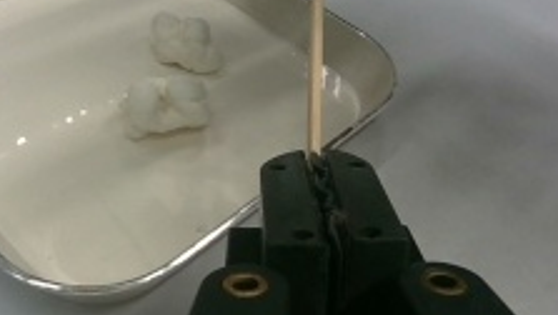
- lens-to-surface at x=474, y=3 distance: 28.4 centimeters
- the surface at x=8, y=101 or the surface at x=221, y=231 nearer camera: the surface at x=221, y=231
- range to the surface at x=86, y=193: 15.9 centimeters
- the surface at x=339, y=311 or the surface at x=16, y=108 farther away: the surface at x=16, y=108
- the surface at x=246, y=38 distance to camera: 22.4 centimeters
